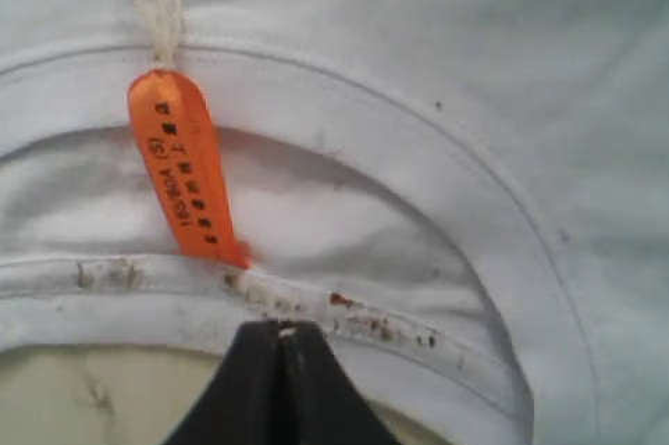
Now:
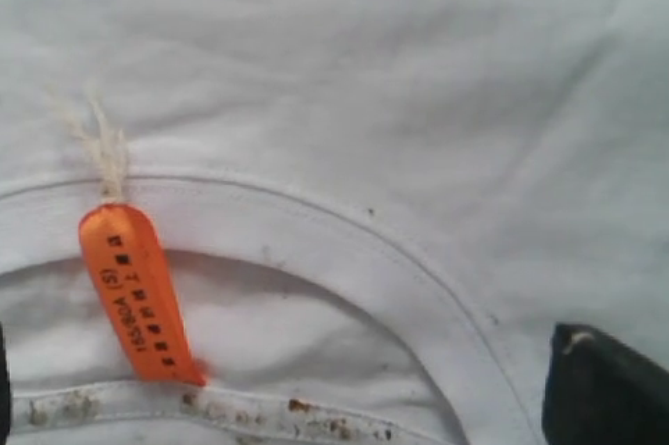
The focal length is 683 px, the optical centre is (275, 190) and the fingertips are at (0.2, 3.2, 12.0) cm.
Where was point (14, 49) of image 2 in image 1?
out of view
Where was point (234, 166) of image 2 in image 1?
[294, 43]
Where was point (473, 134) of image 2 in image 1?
[565, 27]
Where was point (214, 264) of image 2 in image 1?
[266, 147]
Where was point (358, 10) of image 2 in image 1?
out of view
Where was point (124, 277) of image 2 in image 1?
[170, 147]
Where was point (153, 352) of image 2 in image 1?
[197, 228]
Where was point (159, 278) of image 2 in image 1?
[207, 154]
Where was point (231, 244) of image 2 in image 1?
[285, 126]
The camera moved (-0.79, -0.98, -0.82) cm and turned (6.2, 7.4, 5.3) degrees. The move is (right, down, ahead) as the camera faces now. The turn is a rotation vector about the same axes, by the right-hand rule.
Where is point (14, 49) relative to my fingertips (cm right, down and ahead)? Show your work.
Match in image 1: out of view, so can't triangulate
Depth by eye ≈ 15.9 cm
Right of the camera = (x − centre x) × depth / focal length = (14 − 275) × 15.9 / 683 = -6.1 cm
Down from the camera = (y − centre y) × depth / focal length = (49 − 190) × 15.9 / 683 = -3.3 cm
Offset = (right, down, depth) − fingertips = (-6.1, -3.3, 15.9) − (0.2, 3.2, 12.0) = (-6.3, -6.5, 3.9) cm
Between the fingers? no
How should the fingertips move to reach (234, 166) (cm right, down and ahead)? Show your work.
Match in image 1: (294, 43)
Lens distortion: small
Without the rotation = (294, 43) rotated by (-6.2, -7.4, -5.3) degrees = (196, 121)
Shift in y = 121 − 166 = -45 px
Pixels from centre = 121 − 190 = -69 px
Depth = (focal length × move down − pixels from centre × move ahead) / shift = (683 × (-0.98) − (-69) × (-0.82)) / (-45) = (-669.34 − 56.58) / (-45) = -725.92 / (-45) = 16.1 cm
Right of the camera = (x − centre x) × depth / focal length = (234 − 275) × 16.1 / 683 = -1.0 cm
Down from the camera = (y − centre y) × depth / focal length = (166 − 190) × 16.1 / 683 = -0.6 cm
Offset = (right, down, depth) − fingertips = (-1.0, -0.6, 16.1) − (0.2, 3.2, 12.0) = (-1.2, -3.8, 4.1) cm
Between the fingers? no
